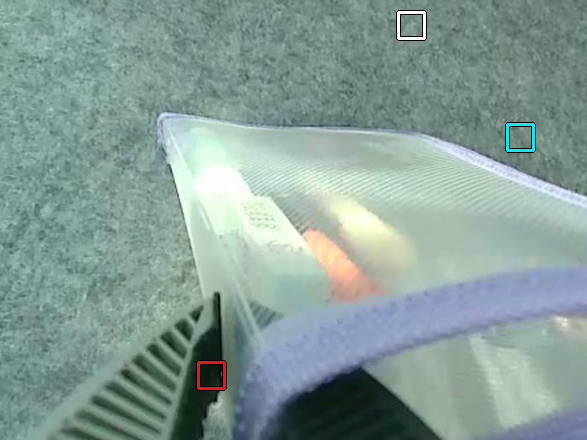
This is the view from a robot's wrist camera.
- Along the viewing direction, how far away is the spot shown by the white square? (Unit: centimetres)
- The distance from the camera to the spot shown by the white square is 33.2 cm.
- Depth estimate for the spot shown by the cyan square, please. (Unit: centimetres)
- From the viewpoint of this photo, the spot shown by the cyan square is 34.7 cm away.
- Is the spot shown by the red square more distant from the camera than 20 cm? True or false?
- False
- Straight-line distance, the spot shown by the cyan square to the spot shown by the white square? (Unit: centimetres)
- The vector from the spot shown by the cyan square to the spot shown by the white square has a length of 8.9 cm.
